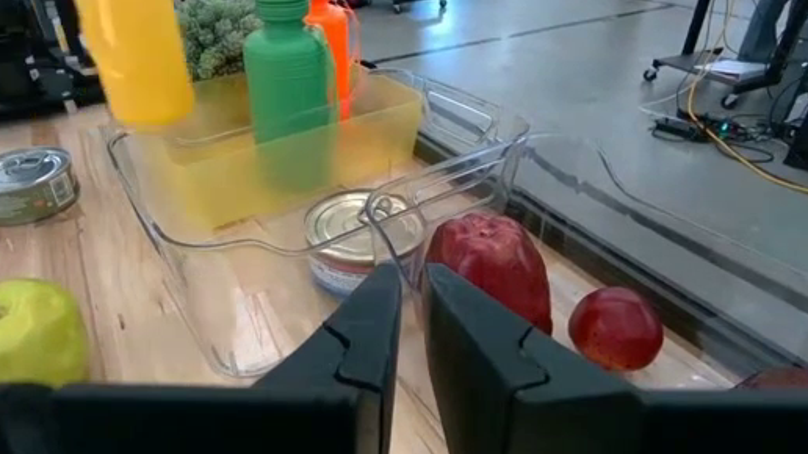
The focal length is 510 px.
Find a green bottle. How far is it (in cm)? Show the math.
Pixel: (287, 52)
Edge pixels: (244, 53), (325, 42)
Apparent size = sqrt((325 - 244)^2 + (53 - 42)^2) = 82 px
Physical size: about 6.8 cm
Distance = focal length * physical size / apparent size = 510 * 6.8 / 82 = 42.3 cm
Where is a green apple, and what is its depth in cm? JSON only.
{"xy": [5, 335], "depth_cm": 25.1}
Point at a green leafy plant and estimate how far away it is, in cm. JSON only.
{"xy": [216, 19], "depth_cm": 55.1}
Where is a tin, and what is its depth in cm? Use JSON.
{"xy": [342, 263], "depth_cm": 32.8}
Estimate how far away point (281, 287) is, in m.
0.371
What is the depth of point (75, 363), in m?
0.274
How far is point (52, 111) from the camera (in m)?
0.658
